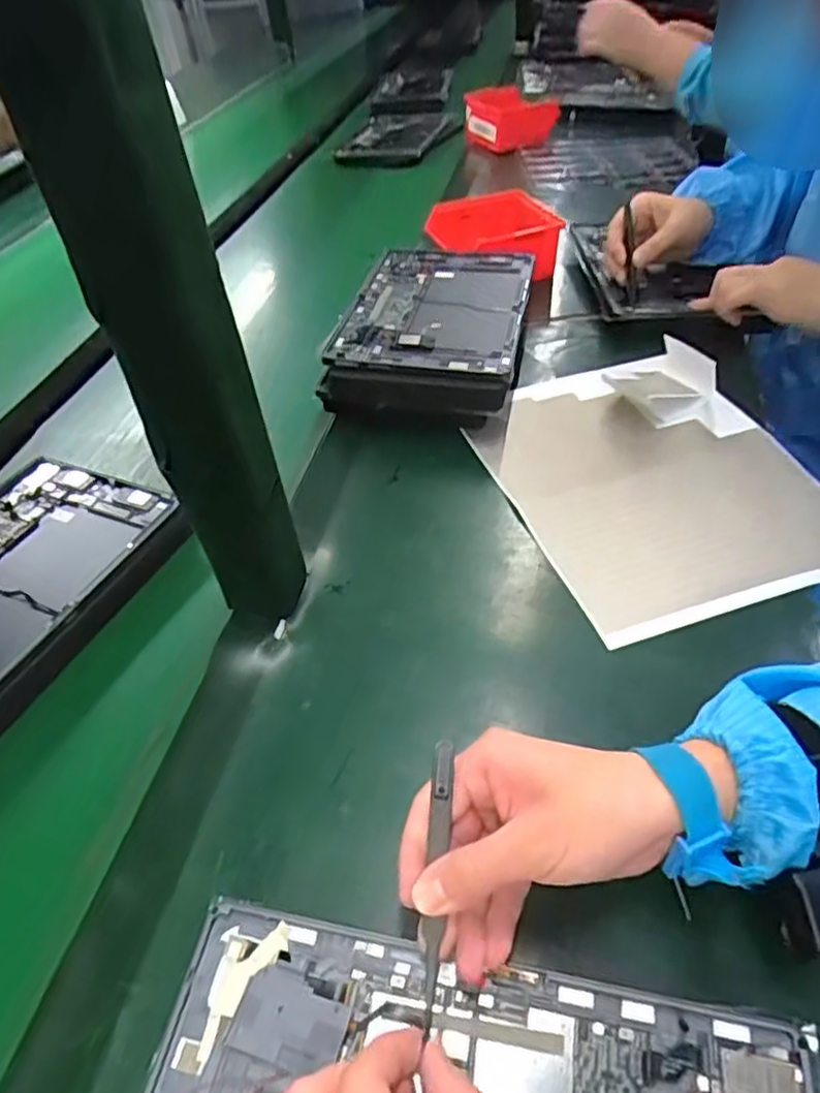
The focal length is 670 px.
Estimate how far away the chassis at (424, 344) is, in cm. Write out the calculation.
Opposite edges: (321, 353), (519, 352)
Actual span parallel to the image plane ≈ 19.7 cm
Span in the image = √((519 - 321)² + (353 - 352)²) = 198 px
Depth = focal length × actual span / span in the image = 670 × 19.7 / 198 = 66.7 cm
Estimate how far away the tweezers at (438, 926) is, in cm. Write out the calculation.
Opposite edges: (445, 742), (426, 1039)
Actual span parallel to the image plane ≈ 12.9 cm
Span in the image = √((445 - 426)² + (1039 - 742)²) = 298 px
Depth = focal length × actual span / span in the image = 670 × 12.9 / 298 = 29.0 cm
